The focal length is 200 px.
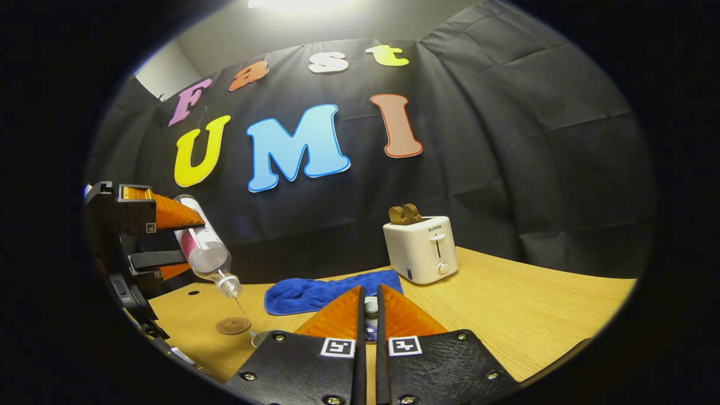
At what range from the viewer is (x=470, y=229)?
2.129 ft

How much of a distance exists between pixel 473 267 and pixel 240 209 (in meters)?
0.797

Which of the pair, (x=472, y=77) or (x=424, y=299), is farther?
(x=472, y=77)

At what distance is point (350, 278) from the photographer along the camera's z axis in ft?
1.692

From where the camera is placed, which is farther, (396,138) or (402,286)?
(396,138)

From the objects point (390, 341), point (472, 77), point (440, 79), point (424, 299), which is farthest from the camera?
point (440, 79)

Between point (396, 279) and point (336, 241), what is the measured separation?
27.6cm

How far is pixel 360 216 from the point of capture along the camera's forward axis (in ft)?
2.187

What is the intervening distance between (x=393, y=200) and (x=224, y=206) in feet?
2.124

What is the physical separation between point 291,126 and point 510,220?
3.010 feet

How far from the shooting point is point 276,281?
617mm

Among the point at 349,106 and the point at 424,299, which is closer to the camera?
the point at 424,299

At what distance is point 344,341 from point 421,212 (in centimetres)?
67.9

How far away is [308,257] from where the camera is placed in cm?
63.7

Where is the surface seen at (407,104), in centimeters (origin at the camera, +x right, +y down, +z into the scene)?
(20.9, -50.7, 74.6)

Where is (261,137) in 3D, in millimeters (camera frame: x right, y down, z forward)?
(-398, -295, 661)

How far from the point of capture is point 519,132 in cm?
42.6

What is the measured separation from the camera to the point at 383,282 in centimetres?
43.3

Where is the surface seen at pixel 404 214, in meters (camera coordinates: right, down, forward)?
(0.123, 0.039, 0.521)

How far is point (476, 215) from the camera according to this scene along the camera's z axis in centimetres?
63.3

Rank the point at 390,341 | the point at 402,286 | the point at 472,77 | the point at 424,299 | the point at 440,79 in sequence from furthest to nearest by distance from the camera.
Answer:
the point at 440,79
the point at 472,77
the point at 402,286
the point at 424,299
the point at 390,341

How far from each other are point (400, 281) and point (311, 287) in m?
0.248

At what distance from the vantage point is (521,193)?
45.9cm
